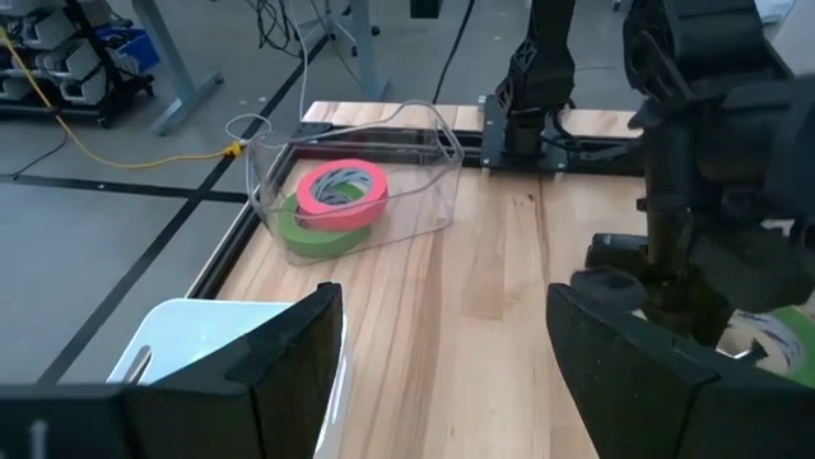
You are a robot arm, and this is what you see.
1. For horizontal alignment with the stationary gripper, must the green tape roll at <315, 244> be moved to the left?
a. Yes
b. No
b
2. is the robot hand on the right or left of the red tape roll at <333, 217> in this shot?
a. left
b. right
b
